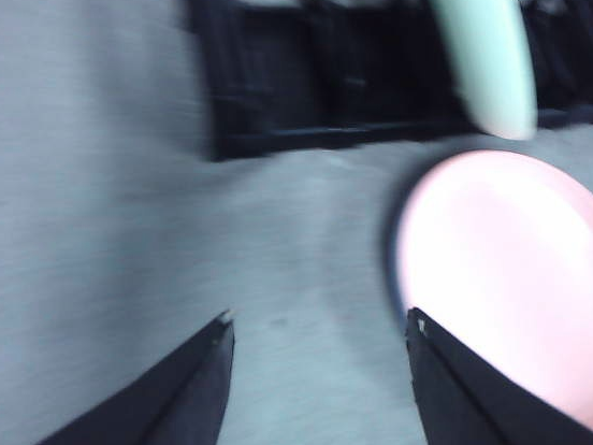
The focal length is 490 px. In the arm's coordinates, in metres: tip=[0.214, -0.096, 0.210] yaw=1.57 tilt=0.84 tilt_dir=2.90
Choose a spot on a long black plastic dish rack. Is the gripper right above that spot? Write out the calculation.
Long black plastic dish rack: at (319, 73)
Spot straight below the gripper: (242, 393)
Error right in the image ≈ 0.040 m
Error up in the image ≈ 0.225 m
Image right, in the arm's axes = (cos(yaw), sin(yaw)) = (cos(1.57), sin(1.57)) = (0.001, 1.000)
Image up, in the arm's axes = (-sin(yaw), cos(yaw)) = (-1.000, 0.001)
Move = error right · image right + error up · image up = 0.040 · (0.001, 1.000) + 0.225 · (-1.000, 0.001) = (-0.225, 0.040) m
New position = tip + move = (0.214, -0.096) + (-0.225, 0.040) = (-0.011, -0.056) m
Distance to move = √((-0.225)² + 0.040²) = 0.229 m
Lined up (within 0.02 m)? 0.229 ≥ 0.02, so no
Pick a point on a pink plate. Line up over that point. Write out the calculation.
Pink plate: at (512, 256)
Spot straight below the gripper: (242, 393)
Error right in the image ≈ 0.195 m
Error up in the image ≈ 0.100 m
Image right, in the arm's axes = (cos(yaw), sin(yaw)) = (cos(1.57), sin(1.57)) = (0.001, 1.000)
Image up, in the arm's axes = (-sin(yaw), cos(yaw)) = (-1.000, 0.001)
Move = error right · image right + error up · image up = 0.195 · (0.001, 1.000) + 0.100 · (-1.000, 0.001) = (-0.100, 0.195) m
New position = tip + move = (0.214, -0.096) + (-0.100, 0.195) = (0.114, 0.099) m
Distance to move = √((-0.100)² + 0.195²) = 0.219 m
Lined up before moving (within 0.02 m)? 0.219 ≥ 0.02, so no
